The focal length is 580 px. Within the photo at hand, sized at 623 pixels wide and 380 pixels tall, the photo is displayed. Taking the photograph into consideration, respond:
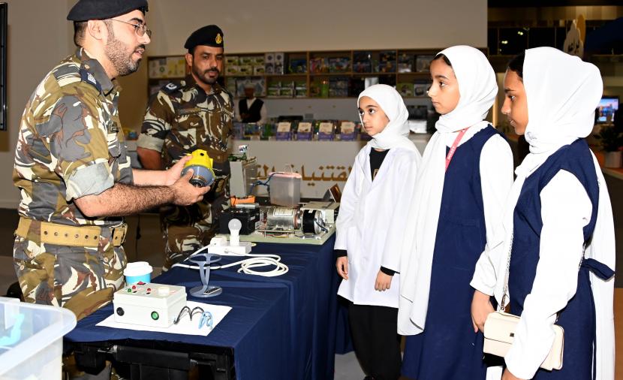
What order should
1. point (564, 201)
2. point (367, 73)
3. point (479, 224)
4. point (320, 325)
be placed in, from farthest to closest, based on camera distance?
point (367, 73)
point (320, 325)
point (479, 224)
point (564, 201)

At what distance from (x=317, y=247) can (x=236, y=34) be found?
7.38 m

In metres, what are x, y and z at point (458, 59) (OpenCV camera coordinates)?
(0.54, -0.47, 2.09)

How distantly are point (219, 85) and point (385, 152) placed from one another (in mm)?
1420

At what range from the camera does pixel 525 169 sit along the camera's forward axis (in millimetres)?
1628

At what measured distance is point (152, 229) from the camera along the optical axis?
6.50 meters

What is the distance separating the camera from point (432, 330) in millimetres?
2086

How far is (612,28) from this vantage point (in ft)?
30.9

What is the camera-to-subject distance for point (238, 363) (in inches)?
57.3

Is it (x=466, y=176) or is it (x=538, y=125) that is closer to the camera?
(x=538, y=125)

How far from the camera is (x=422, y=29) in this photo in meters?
8.68

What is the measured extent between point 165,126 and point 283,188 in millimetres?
817

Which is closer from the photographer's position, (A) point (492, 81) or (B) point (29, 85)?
(A) point (492, 81)

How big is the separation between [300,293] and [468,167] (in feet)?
2.44

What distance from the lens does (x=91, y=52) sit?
1898 millimetres

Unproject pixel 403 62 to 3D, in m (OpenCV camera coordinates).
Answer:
(1.40, -1.94, 8.77)

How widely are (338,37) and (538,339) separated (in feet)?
26.3

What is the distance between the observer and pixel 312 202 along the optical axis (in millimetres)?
3170

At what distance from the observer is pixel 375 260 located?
2.52 m

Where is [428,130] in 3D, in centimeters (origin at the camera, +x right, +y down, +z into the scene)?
(168, -86, 828)

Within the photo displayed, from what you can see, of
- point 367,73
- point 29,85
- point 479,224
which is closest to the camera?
point 479,224

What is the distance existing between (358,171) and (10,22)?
654 centimetres

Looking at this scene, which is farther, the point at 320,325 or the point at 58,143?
the point at 320,325
